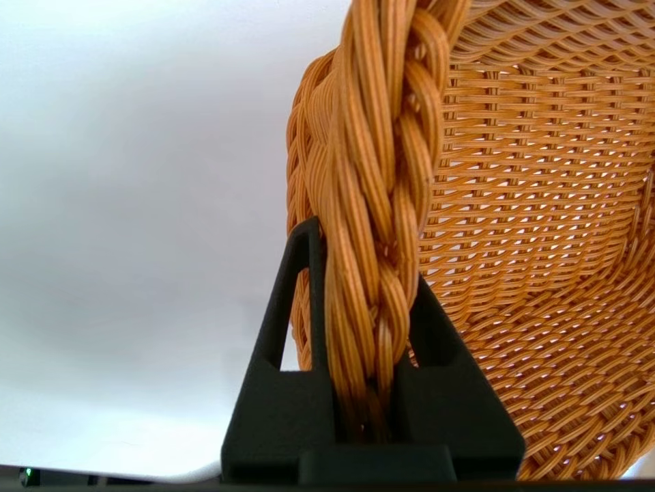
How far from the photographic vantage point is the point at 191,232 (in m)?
0.243

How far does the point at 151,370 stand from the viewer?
25.2 centimetres

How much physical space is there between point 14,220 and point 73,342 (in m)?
0.069

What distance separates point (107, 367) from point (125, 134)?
126mm

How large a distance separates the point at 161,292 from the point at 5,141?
10.3 centimetres

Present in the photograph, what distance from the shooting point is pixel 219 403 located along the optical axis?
283 millimetres

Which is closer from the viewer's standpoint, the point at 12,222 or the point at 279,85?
the point at 12,222

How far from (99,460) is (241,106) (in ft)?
0.718

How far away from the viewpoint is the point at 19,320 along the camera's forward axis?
8.18 inches

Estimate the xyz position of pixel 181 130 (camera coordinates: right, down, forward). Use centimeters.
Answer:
(-7.6, -6.0, 22.6)

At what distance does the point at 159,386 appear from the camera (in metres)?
0.257

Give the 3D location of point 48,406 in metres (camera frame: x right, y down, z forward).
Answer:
(-0.148, 0.085, 0.225)

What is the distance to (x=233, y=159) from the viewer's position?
246 mm

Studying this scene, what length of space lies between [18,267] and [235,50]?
15.2 centimetres

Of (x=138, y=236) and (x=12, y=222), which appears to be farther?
(x=138, y=236)

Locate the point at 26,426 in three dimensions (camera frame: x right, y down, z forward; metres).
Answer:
(-0.157, 0.094, 0.222)

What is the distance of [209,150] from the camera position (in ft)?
0.778

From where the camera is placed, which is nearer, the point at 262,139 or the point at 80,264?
the point at 80,264

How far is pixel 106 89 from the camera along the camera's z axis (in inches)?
7.98

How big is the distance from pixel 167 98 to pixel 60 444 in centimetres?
19.5

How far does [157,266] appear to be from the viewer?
0.238 meters
